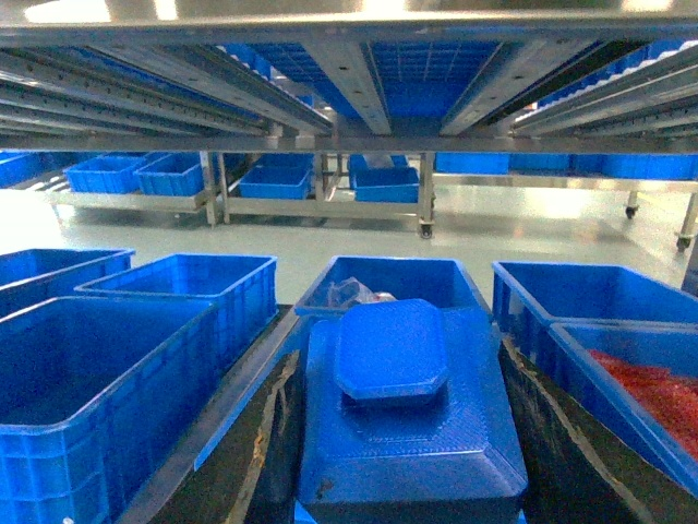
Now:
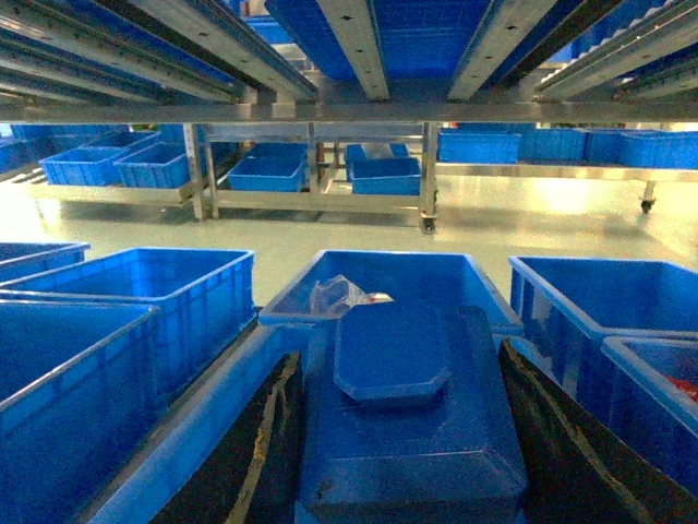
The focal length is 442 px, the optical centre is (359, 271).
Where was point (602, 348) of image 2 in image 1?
[549, 332]
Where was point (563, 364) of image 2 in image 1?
[528, 350]
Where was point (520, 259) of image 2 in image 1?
[501, 264]
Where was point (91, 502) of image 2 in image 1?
[179, 441]
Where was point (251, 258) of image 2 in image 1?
[274, 263]
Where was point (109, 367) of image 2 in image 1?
[188, 345]
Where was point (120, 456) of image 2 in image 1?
[194, 412]
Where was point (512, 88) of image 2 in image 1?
[491, 126]
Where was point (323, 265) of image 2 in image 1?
[336, 269]
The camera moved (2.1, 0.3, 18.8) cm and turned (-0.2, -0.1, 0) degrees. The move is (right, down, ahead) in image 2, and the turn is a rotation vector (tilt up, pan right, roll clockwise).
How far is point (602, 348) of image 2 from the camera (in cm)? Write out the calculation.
Match in image 1: (549, 332)
Lens distortion: small
Corrected for the turn = (549, 332) rotated by (0.2, 0.1, 0) degrees = (550, 330)
Parallax in x = 550 - 602 = -52 px
Pixels from centre = 550 - 359 = 191 px
Depth = (focal length · move right - pixels from centre · move ahead) / parallax = (442 · 2.1 - 191 · 18.8) / (-52) = (928.2 - 3590.8) / (-52) = -2662.6 / (-52) = 51.2 cm
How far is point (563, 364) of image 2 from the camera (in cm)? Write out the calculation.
Match in image 1: (528, 350)
Lens distortion: small
Corrected for the turn = (528, 350) rotated by (0.2, 0.1, 0) degrees = (529, 348)
Parallax in x = 529 - 563 = -34 px
Pixels from centre = 529 - 359 = 170 px
Depth = (focal length · move right - pixels from centre · move ahead) / parallax = (442 · 2.1 - 170 · 18.8) / (-34) = (928.2 - 3196) / (-34) = -2267.8 / (-34) = 66.7 cm
